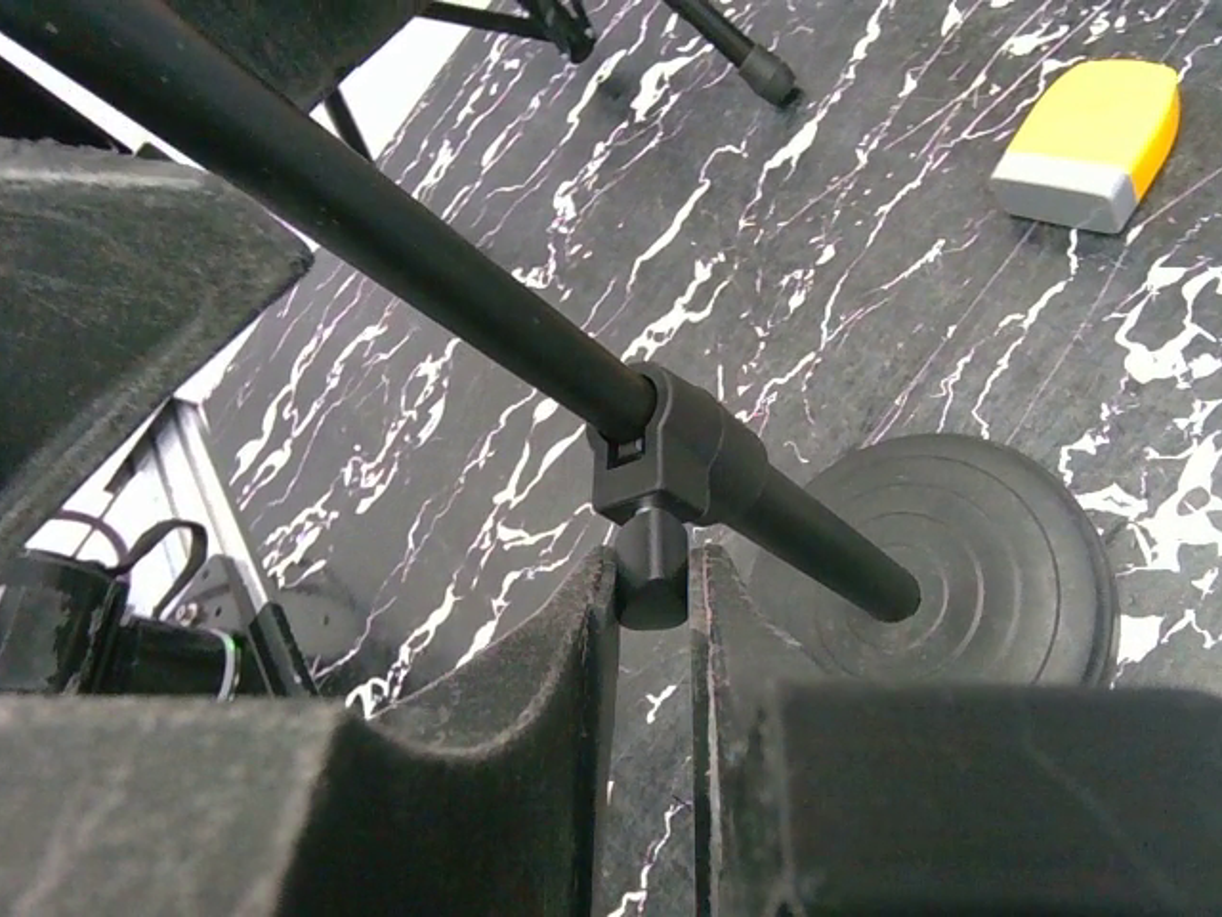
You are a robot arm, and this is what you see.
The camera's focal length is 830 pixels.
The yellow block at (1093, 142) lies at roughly 25.8 cm from the camera.
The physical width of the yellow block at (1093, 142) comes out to 4.5 cm.
